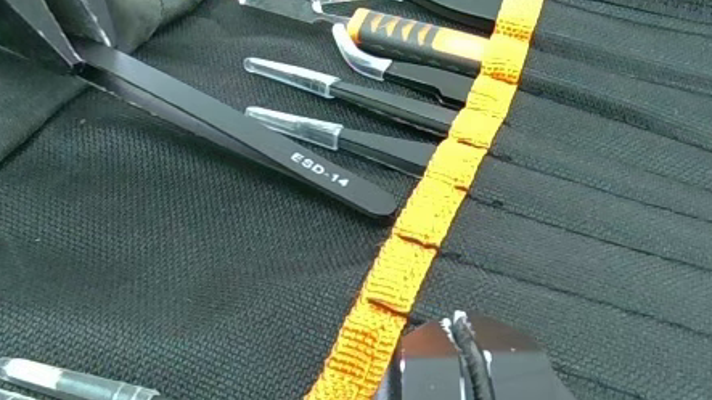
### Would the centre of the photo get closer to the tool roll if the tool roll were nudged slightly leftward?
Yes.

### Knock the tool roll into the orange-and-black ribbed grip: which way does the orange-and-black ribbed grip go on camera, right or left?
Left.

### With y measured upward from the image's bottom edge, which of the tool roll or the orange-and-black ribbed grip comes first when sorting by y descending?
The orange-and-black ribbed grip.

